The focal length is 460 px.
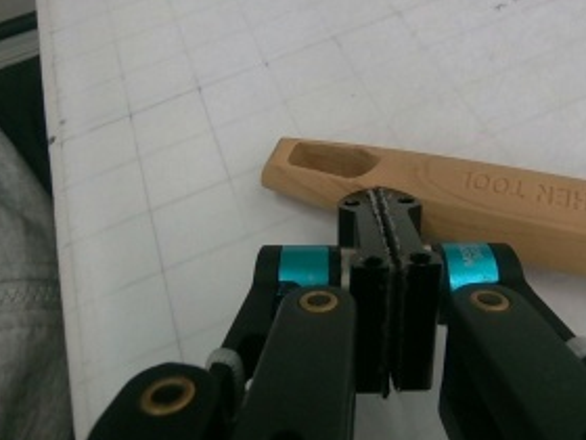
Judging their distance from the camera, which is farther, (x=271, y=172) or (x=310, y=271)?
(x=271, y=172)

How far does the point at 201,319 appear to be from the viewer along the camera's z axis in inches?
4.48

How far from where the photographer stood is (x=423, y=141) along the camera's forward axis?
0.125 m

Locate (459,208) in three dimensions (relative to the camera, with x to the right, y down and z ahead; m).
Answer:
(0.034, -0.002, 0.091)

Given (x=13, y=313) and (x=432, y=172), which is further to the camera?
(x=13, y=313)

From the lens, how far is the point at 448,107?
0.422 ft

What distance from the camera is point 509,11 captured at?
5.58 inches

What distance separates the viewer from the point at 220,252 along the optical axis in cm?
12.2

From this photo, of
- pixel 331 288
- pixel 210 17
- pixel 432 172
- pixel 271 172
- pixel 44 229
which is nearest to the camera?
pixel 331 288

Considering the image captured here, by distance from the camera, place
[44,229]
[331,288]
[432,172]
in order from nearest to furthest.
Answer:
[331,288], [432,172], [44,229]

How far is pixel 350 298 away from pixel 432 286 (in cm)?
1.5

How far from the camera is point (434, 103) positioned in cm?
13.0

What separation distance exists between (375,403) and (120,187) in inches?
3.73

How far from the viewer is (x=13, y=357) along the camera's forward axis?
173 millimetres

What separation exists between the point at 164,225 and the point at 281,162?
3.9cm

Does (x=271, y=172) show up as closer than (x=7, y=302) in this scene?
Yes

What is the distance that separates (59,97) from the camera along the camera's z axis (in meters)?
0.164

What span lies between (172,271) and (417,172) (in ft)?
0.222

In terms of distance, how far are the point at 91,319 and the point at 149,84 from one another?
0.081 metres

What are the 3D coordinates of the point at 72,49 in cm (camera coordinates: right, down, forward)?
(-8.3, -6.4, 17.6)

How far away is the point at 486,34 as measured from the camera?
13.9cm

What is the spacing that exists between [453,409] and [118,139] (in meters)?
0.125

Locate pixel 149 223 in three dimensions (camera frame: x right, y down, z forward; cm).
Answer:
(-4.0, 0.1, 13.1)
